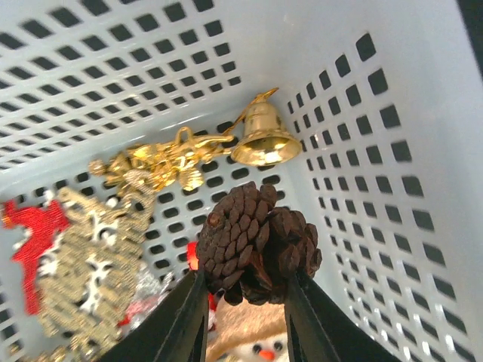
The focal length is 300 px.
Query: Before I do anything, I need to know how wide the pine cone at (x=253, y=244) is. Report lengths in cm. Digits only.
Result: 3.7
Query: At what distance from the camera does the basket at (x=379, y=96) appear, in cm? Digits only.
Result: 8.6
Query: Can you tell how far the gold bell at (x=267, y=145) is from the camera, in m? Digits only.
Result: 0.156
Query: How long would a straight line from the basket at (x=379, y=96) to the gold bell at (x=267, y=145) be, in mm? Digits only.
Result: 75
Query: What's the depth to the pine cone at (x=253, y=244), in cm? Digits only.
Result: 9.2
